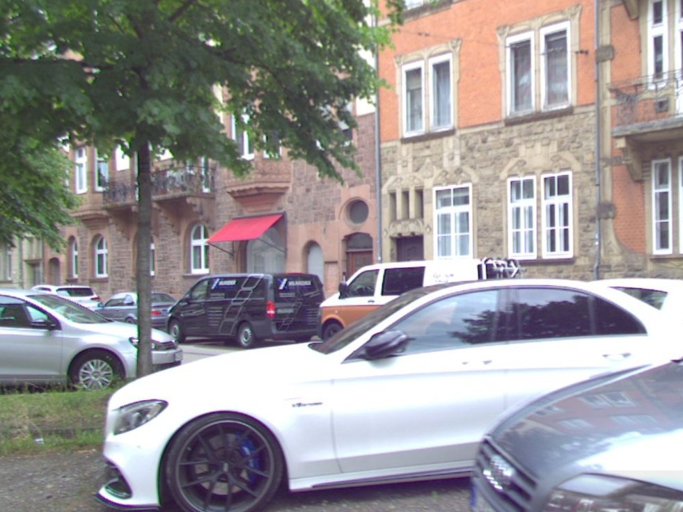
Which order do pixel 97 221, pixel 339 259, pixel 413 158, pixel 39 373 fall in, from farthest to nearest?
1. pixel 97 221
2. pixel 339 259
3. pixel 413 158
4. pixel 39 373

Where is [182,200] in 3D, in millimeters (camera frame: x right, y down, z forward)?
(-5655, -1944, 26573)

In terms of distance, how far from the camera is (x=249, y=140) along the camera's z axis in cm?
939

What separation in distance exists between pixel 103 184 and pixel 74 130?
87.4ft

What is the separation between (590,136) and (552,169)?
120 cm

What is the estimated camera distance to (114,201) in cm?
3255

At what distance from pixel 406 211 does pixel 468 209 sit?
2479 millimetres

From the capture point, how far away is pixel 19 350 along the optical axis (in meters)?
9.76

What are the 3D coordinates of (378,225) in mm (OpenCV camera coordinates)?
(1125, -861, 20543)

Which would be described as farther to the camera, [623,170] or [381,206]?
[381,206]

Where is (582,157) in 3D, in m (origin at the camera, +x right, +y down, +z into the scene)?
(5.65, -2.26, 15.74)

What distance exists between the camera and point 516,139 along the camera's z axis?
17.1m

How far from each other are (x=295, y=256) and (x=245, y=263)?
10.5ft

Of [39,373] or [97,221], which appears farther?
[97,221]

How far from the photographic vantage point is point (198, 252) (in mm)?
29437

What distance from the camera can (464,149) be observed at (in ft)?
60.2

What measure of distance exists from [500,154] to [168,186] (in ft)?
49.1

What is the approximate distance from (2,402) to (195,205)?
18.3m

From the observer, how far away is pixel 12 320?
9.97 m

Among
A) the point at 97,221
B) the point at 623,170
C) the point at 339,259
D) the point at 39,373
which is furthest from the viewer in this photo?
the point at 97,221

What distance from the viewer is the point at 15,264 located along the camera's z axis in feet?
132

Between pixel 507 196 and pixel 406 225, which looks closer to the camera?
pixel 507 196

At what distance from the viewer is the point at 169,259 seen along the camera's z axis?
29099mm
